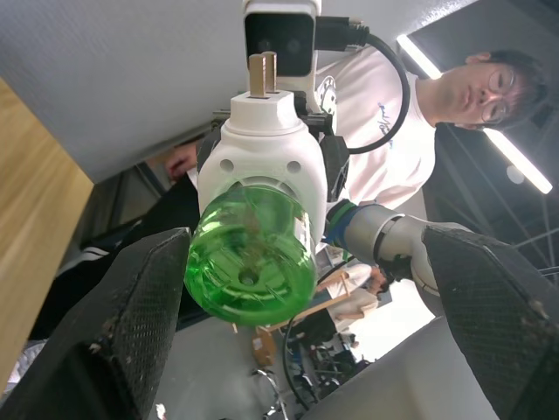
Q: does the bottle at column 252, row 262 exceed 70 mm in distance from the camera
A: yes
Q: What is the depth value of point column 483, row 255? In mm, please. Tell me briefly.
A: About 76 mm from the camera.
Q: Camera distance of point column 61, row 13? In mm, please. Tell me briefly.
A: I'd estimate 573 mm.
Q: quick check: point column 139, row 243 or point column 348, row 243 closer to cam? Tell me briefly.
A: Point column 139, row 243 sits closer.
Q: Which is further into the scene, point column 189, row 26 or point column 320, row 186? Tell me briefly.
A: I think point column 189, row 26.
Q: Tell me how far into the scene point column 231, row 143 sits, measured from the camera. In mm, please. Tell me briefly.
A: The camera is 127 mm from point column 231, row 143.
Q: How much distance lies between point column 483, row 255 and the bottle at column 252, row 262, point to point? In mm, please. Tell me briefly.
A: Roughly 59 mm.
